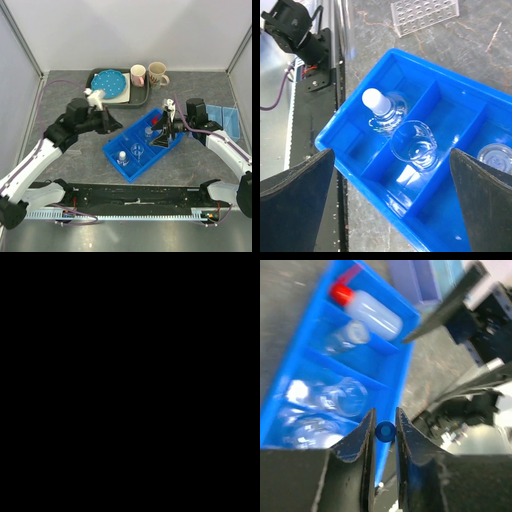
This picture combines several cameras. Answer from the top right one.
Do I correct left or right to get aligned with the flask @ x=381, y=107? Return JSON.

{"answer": "left"}

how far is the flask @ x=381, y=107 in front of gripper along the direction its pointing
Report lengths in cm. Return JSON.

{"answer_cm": 13.0}

